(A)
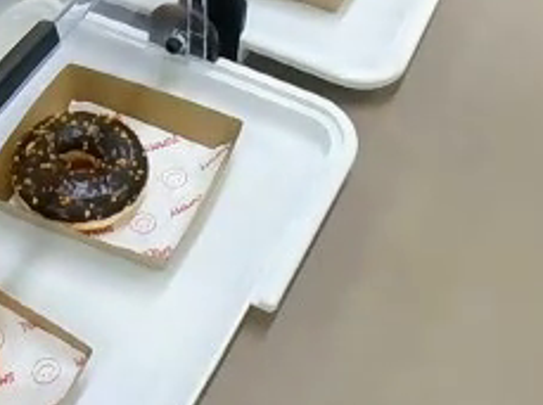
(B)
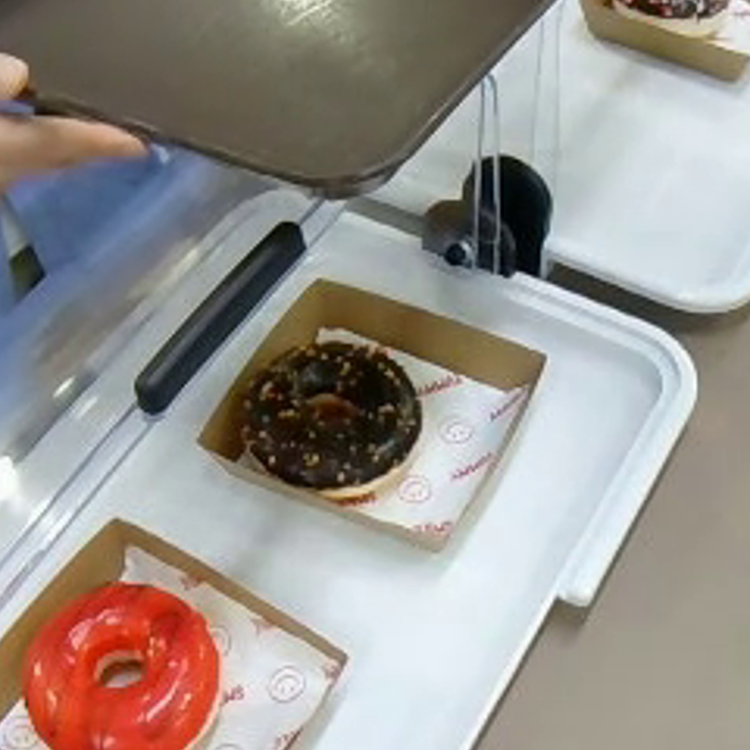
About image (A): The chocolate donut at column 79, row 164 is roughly 9.2 centimeters across.
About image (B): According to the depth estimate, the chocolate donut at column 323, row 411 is 57.1 centimeters from the camera.
